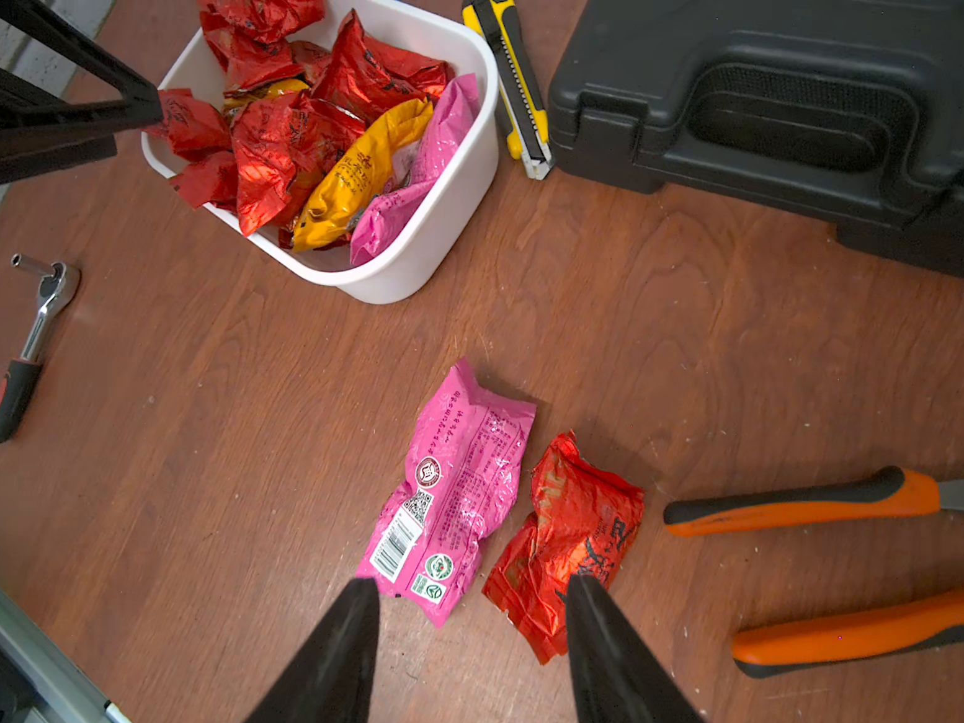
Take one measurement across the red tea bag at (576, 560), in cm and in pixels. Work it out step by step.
Real span ≈ 4.7 cm
Edges: (523, 527), (610, 582)
Span in the image = √((610 - 523)² + (582 - 527)²) = 103 px
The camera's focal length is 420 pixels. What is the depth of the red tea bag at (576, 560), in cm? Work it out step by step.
Distance from the camera = focal length · real span / span in the image = 420 · 4.7 / 103 = 19.2 cm
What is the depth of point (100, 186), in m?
0.393
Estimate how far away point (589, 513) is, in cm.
19.8
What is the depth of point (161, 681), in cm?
26.9
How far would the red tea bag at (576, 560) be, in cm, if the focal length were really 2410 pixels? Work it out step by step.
Distance from the camera = focal length · real span / span in the image = 2410 · 4.7 / 103 = 110.0 cm
